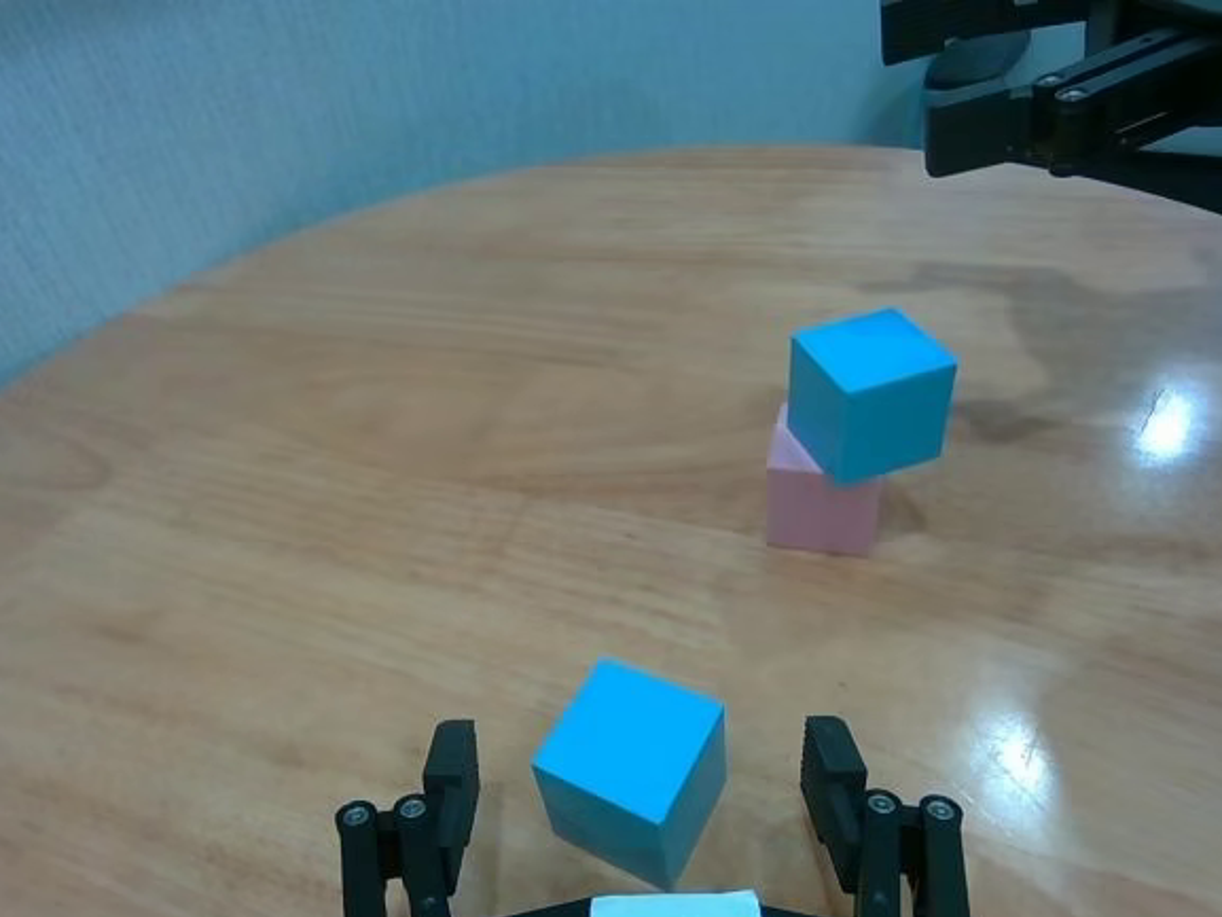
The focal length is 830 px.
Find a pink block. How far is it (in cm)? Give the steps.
Position in the image: (816, 513)
Edge pixels: (769, 476), (879, 487)
Apparent size = √((879 - 769)² + (487 - 476)²) = 111 px
Real size ≈ 2.9 cm
Distance from the camera = focal length · real size / apparent size = 830 · 2.9 / 111 = 21.7 cm
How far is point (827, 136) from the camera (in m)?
1.002
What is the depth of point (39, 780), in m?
0.216
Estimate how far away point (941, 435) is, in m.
0.212
